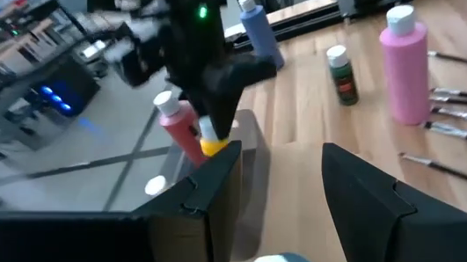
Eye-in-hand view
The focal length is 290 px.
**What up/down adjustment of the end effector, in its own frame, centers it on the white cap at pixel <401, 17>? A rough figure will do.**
Up by 5 centimetres.

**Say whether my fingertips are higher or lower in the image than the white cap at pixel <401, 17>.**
Lower.

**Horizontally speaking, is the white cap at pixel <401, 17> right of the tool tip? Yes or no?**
Yes.

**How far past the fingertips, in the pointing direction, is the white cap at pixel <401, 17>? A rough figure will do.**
About 23 centimetres.

